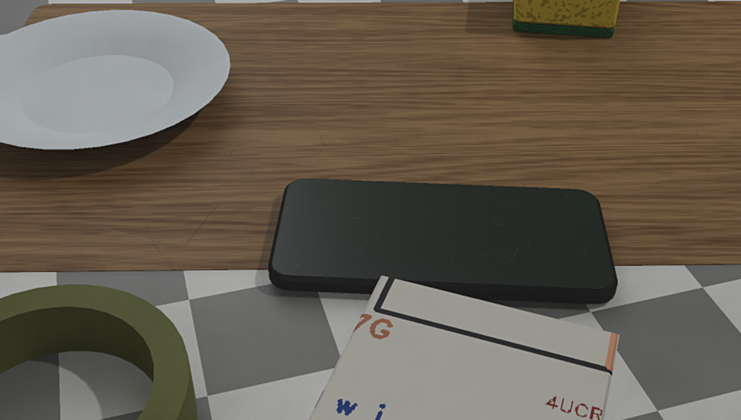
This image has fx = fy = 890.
Operator: How far away from the viewer does the phone @ 443,240 sit?
Robot: 0.380 metres
Operator: Could you estimate how far pixel 21,6 is from the camera?
Robot: 0.567 metres
Operator: Need the closer of pixel 508,375 and pixel 175,104 to the camera.
Robot: Pixel 508,375
Operator: Distance from camera to the plate @ 105,78: does it exceed 0.9 metres?
Robot: No
Operator: Compute the depth of pixel 418,165 in camera coordinates.
Robot: 0.435 metres
Operator: how far pixel 175,104 from pixel 508,375
Robot: 0.294 metres
